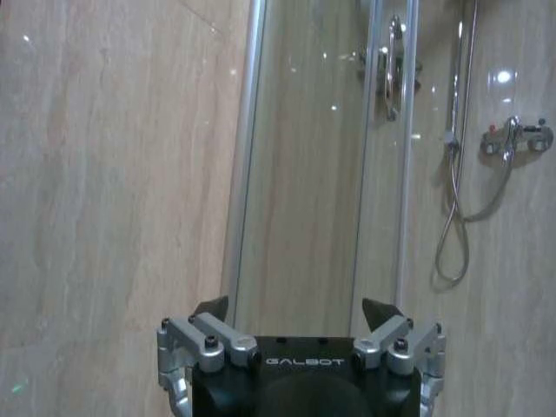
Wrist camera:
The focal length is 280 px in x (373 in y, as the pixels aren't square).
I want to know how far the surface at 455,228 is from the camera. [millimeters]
Roughly 1143mm from the viewpoint.
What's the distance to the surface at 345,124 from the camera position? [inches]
23.8in from the camera.
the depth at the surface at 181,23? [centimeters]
About 66.9cm from the camera.
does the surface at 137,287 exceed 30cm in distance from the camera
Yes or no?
Yes
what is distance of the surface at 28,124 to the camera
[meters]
The camera is 0.478m from the surface at 28,124.
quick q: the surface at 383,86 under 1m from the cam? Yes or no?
Yes
